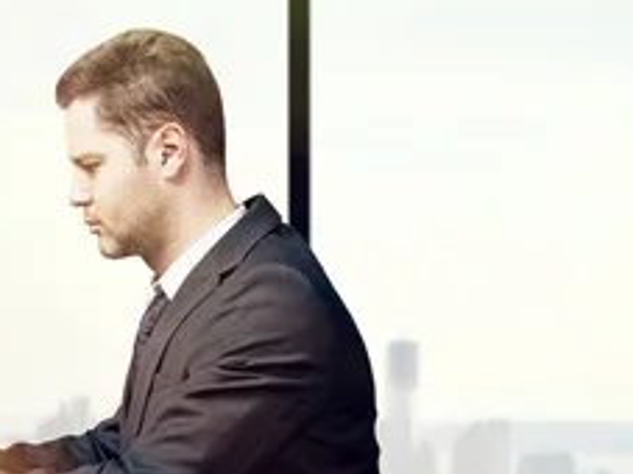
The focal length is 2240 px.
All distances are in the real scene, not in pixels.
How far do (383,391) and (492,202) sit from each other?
451mm

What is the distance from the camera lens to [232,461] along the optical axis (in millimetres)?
2487

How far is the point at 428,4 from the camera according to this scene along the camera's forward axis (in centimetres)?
455

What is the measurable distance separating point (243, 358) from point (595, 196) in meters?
2.17

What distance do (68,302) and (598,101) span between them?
3.78 ft

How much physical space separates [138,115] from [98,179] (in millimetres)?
97

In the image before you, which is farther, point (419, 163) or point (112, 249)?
point (419, 163)

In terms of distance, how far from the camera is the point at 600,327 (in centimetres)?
456

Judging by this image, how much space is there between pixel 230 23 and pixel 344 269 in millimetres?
555

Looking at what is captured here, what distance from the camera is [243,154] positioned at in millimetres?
4623

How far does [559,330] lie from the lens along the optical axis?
4.55 m

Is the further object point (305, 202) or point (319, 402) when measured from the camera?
point (305, 202)

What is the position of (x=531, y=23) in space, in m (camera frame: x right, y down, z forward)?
(0.44, -0.44, 4.56)

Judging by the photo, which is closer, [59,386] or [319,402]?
[319,402]

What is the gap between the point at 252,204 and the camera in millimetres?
2739

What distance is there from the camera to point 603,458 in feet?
14.9

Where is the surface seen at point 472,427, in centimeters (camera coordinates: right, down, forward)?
(32, 39, 455)

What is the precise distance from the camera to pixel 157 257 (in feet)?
9.04

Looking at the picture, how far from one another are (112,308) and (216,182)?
1834 mm

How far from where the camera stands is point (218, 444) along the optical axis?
2483 mm

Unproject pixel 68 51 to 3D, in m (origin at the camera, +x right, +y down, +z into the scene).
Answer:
(-0.50, -0.38, 4.57)
